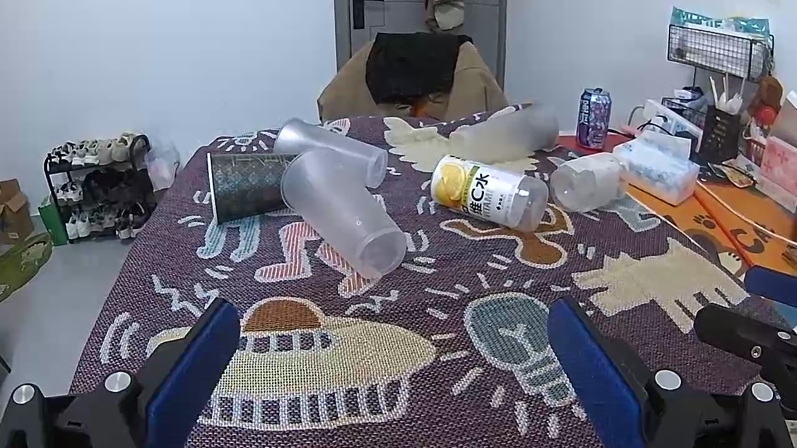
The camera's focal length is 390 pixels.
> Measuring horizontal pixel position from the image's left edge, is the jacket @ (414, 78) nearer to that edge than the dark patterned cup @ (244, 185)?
no
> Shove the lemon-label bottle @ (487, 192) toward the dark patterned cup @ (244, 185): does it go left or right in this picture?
left
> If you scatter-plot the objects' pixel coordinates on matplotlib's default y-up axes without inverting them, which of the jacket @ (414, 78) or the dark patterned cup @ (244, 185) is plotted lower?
the jacket
